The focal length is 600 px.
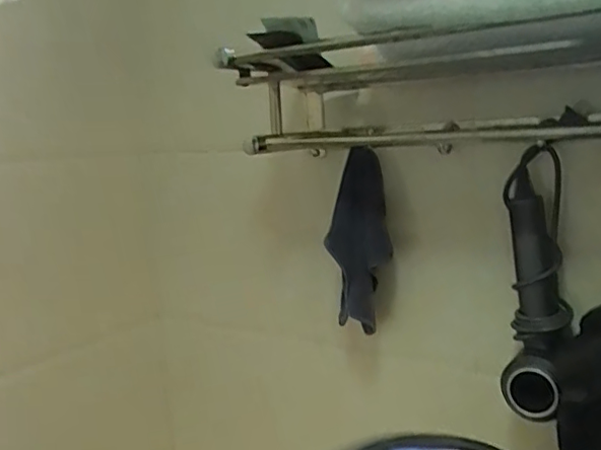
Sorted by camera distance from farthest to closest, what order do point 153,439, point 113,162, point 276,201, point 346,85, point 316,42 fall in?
point 153,439
point 113,162
point 276,201
point 346,85
point 316,42

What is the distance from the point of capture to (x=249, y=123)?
86.6 cm

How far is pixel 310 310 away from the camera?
108.8cm

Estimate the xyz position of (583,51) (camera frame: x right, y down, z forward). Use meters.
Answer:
(0.273, -0.168, 0.576)

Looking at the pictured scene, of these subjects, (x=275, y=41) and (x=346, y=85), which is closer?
(x=275, y=41)

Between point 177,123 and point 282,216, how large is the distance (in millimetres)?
217

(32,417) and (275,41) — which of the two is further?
(32,417)

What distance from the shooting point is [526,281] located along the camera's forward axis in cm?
66.7

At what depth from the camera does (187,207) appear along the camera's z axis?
106.9 cm

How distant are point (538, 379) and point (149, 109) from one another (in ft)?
2.112

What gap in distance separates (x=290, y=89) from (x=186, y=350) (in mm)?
630

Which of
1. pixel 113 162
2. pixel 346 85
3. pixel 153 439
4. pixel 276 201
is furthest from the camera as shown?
pixel 153 439

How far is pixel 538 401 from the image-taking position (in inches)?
25.91

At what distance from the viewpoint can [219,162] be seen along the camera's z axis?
3.121ft

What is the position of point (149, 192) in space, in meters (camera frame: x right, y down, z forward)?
(-0.279, -0.061, 1.105)

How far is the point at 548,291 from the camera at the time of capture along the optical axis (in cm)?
66.7

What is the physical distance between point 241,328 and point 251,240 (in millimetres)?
222

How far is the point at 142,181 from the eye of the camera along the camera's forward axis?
1089mm

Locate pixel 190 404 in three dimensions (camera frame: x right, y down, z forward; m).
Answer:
(-0.225, 0.367, 1.216)

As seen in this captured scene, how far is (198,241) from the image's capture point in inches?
43.08

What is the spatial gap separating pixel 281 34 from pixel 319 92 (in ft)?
0.608

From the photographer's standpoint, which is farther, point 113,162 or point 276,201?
point 113,162

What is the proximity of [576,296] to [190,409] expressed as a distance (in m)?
0.801
